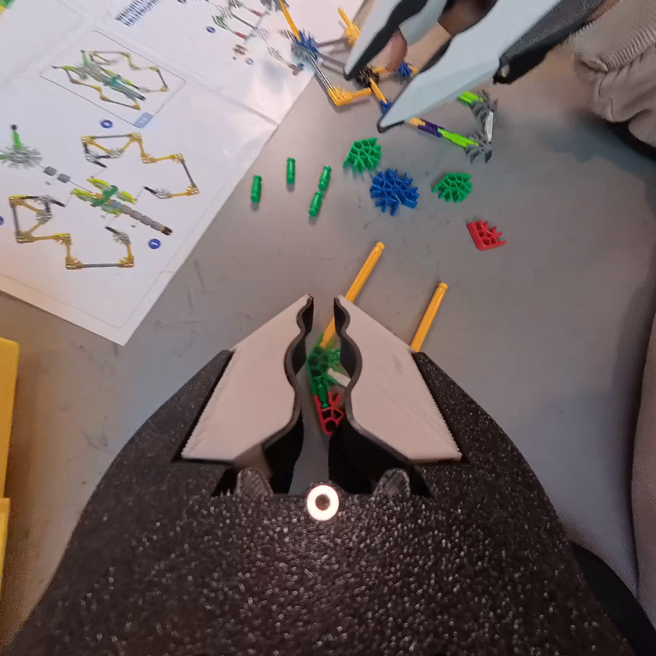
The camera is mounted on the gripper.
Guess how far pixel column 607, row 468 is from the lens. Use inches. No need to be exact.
8 inches.

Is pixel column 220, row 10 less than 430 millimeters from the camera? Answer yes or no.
Yes.

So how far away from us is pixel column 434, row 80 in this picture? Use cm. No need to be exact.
15 centimeters.

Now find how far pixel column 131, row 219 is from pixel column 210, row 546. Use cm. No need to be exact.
19 centimeters.

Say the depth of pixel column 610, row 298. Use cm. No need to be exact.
23 centimeters.

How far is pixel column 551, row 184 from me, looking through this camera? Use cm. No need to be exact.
25 centimeters.

